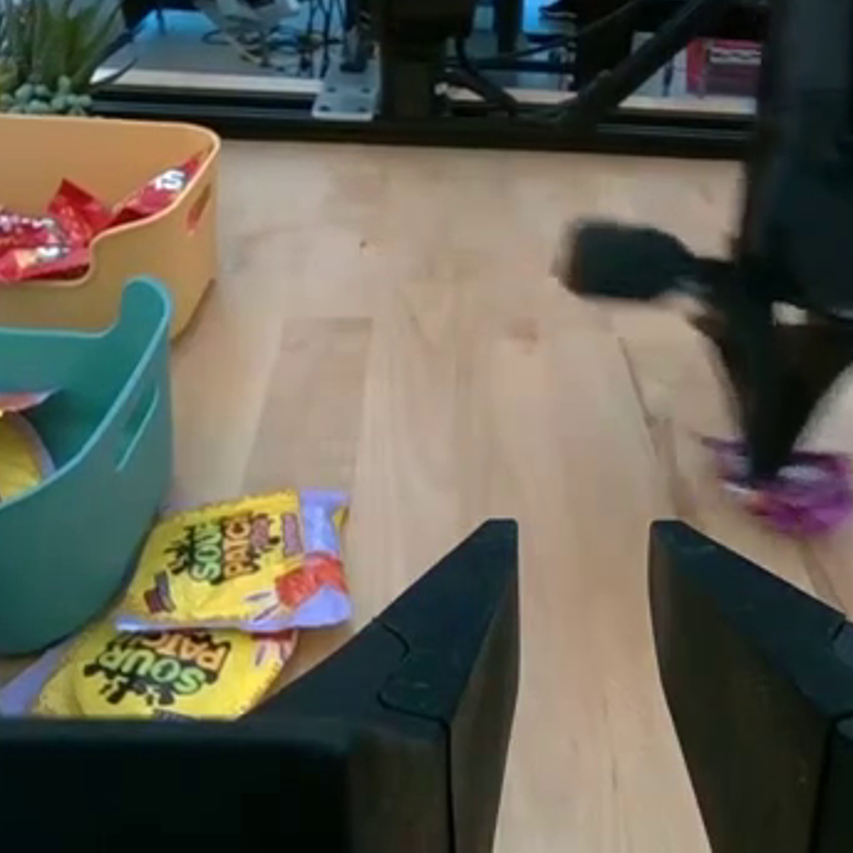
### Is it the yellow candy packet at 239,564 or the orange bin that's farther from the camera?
The orange bin.

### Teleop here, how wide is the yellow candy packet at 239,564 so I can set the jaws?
Roughly 0.072 meters.

